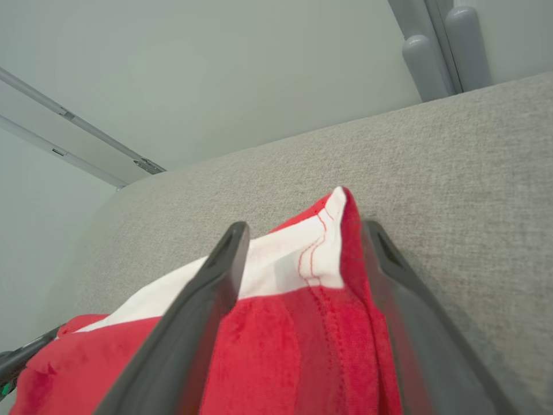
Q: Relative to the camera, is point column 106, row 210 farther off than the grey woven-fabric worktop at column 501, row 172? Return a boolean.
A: true
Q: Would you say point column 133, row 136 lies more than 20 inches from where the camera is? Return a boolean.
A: true
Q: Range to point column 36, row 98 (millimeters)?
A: 831 millimeters
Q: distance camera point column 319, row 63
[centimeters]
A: 45.7 centimeters
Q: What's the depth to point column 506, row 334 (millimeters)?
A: 81 millimeters
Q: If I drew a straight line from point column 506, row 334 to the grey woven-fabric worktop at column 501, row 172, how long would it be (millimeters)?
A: 63 millimeters
